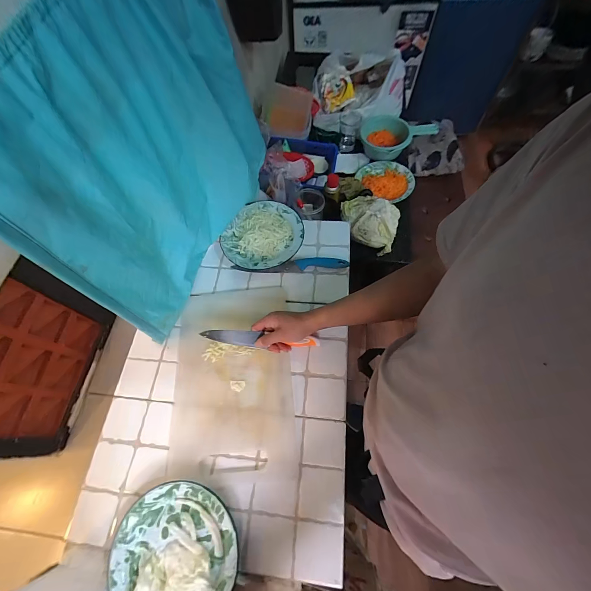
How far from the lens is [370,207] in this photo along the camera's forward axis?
2.782 feet

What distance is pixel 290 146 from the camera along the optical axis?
3.347 feet

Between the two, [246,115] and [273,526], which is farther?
[246,115]

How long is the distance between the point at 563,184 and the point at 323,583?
0.626 metres

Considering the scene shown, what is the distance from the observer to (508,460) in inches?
8.04

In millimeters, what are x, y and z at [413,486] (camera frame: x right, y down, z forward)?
(140, 226, 337)

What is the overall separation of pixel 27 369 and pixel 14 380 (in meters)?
0.053

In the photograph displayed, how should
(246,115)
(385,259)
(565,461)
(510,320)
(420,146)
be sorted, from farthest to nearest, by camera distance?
(420,146), (385,259), (246,115), (510,320), (565,461)

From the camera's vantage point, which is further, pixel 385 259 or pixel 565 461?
pixel 385 259

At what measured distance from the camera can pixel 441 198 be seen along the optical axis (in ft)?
4.774

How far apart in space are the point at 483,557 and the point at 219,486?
0.444 metres

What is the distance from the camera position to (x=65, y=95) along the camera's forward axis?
12.80 inches

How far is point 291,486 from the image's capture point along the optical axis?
20.53 inches

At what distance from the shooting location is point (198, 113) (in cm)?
56.4

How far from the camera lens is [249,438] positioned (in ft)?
1.831

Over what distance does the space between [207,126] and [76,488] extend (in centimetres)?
167.5

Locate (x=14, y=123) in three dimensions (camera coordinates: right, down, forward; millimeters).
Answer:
(-275, -168, 278)

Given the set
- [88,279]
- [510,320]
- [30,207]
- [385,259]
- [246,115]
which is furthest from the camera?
[385,259]

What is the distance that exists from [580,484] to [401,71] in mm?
1396

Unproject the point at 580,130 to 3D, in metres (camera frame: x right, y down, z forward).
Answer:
(0.206, -0.119, 0.206)

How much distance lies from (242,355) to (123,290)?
0.267m

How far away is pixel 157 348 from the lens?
0.645m

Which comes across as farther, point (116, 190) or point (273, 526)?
point (273, 526)
